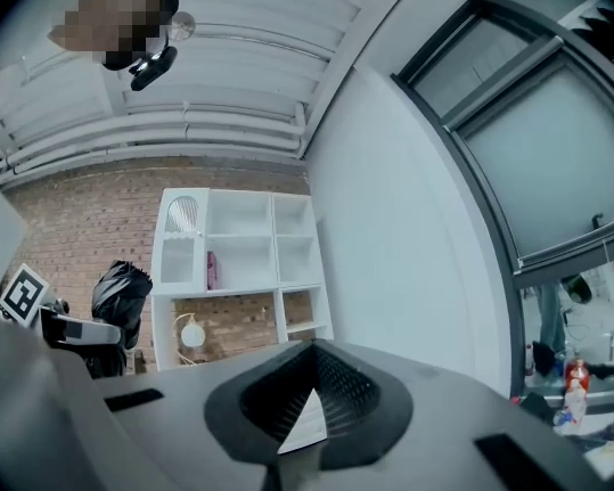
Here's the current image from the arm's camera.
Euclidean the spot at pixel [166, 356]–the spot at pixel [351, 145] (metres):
1.808
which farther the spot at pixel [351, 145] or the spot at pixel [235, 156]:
spot at pixel [235, 156]
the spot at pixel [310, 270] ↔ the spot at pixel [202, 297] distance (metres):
0.809
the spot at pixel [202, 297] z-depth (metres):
1.081
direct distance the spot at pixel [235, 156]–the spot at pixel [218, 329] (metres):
1.589
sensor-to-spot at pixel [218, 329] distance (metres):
1.045
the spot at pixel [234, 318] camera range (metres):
1.112
